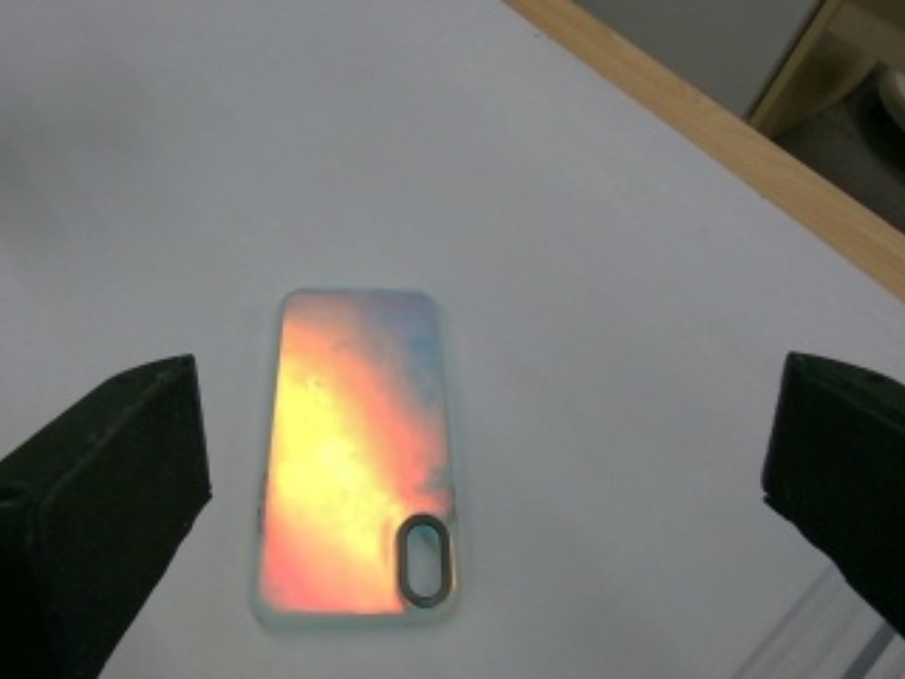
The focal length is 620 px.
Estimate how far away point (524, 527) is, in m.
0.245
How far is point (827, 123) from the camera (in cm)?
163.6
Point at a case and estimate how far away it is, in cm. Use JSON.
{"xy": [354, 456], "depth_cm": 24.3}
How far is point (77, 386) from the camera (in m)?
0.253
